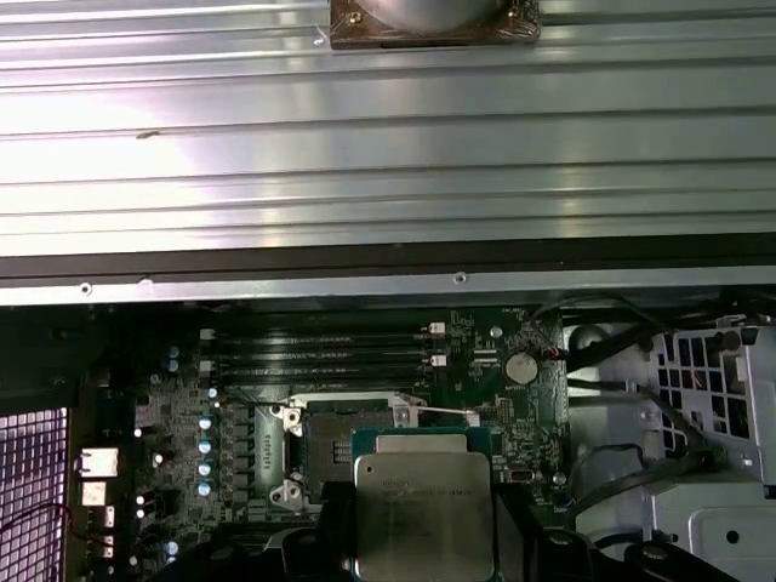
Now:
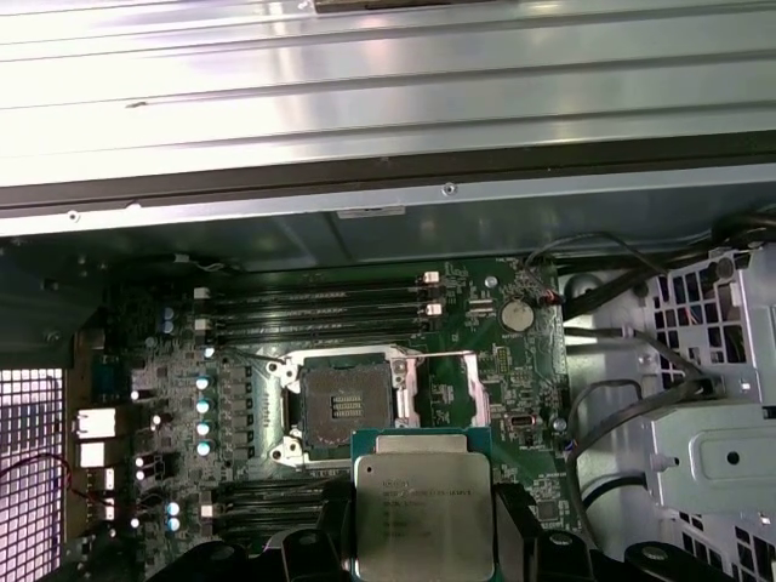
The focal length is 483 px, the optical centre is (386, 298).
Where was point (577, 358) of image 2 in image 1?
[580, 410]
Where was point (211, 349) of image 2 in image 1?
[215, 390]
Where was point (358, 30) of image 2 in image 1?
[374, 69]
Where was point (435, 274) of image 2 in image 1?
[441, 325]
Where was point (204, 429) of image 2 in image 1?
[205, 470]
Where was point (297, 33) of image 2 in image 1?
[312, 69]
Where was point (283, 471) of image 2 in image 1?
[282, 513]
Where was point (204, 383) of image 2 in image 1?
[207, 423]
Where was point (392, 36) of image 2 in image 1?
[408, 77]
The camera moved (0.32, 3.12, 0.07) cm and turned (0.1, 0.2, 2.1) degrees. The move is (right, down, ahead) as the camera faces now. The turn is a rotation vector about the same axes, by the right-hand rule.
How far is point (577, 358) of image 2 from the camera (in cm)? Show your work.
Same point in image 1: (580, 410)
Lens distortion: small
With the camera's turn undone = (580, 410) rotated by (-0.1, -0.2, -2.1) degrees = (582, 404)
Parallax in y = 404 - 358 = 46 px
Pixels from centre = 404 - 298 = 106 px
Depth = (focal length * move down - pixels from centre * move ahead) / parallax = (483 * 3.12 - 106 * 0.07) / 46 = (1506.96 - 7.42) / 46 = 1499.54 / 46 = 32.6 cm
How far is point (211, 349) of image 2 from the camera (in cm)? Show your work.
Same point in image 1: (215, 390)
Lens distortion: small
With the camera's turn undone = (215, 390) rotated by (-0.1, -0.2, -2.1) degrees = (217, 397)
Parallax in y = 397 - 349 = 48 px
Pixels from centre = 397 - 298 = 99 px
Depth = (focal length * move down - pixels from centre * move ahead) / parallax = (483 * 3.12 - 99 * 0.07) / 48 = (1506.96 - 6.93) / 48 = 1500.03 / 48 = 31.3 cm
